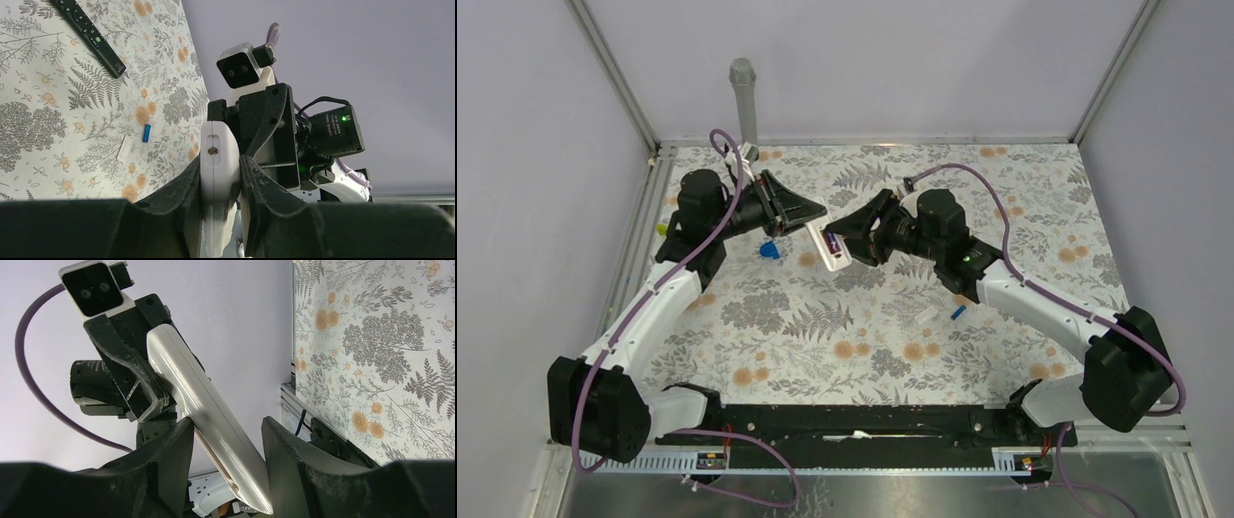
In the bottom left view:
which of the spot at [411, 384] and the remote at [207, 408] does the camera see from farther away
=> The spot at [411, 384].
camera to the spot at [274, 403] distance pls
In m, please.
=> The depth is 0.804 meters.
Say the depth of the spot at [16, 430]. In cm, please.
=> It's about 66.3 centimeters away.
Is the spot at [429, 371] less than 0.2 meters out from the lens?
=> No
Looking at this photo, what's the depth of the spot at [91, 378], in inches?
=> 10.7 inches, roughly.
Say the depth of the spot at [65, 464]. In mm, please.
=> About 733 millimeters from the camera.
